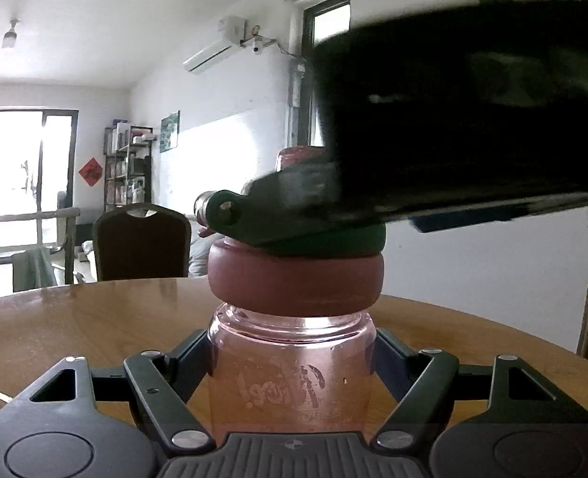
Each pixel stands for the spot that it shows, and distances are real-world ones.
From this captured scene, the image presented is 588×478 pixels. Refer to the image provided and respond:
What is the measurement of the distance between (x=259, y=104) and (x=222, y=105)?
0.543m

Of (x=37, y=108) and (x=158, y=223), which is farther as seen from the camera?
(x=37, y=108)

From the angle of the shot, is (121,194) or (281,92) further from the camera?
(121,194)

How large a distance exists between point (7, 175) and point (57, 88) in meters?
1.506

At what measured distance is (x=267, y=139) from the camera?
2.410m

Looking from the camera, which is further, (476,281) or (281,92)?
(281,92)

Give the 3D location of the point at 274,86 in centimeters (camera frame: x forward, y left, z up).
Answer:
(228.3, 13.9, 107.6)

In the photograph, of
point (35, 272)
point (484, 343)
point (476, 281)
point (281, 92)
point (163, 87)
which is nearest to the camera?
point (484, 343)

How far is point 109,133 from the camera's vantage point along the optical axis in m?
4.498

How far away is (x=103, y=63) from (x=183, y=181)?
7.302 ft

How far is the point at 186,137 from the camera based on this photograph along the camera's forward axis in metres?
3.292

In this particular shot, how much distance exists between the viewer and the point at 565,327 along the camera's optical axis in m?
1.062

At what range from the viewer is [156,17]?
2.792 metres

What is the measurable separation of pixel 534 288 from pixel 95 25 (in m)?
4.294

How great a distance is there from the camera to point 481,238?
1.340m

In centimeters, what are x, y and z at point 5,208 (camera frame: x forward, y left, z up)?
(376.3, 425.8, 46.4)

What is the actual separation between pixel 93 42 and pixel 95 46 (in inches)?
3.70

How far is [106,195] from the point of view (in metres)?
4.753

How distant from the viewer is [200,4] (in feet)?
8.674

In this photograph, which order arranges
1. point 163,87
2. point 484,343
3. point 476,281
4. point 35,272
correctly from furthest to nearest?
point 163,87
point 476,281
point 35,272
point 484,343

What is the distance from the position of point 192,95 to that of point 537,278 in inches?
128.28

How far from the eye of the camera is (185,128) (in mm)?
3310

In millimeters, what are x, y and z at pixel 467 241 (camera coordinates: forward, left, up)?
(1391, -765, -9)
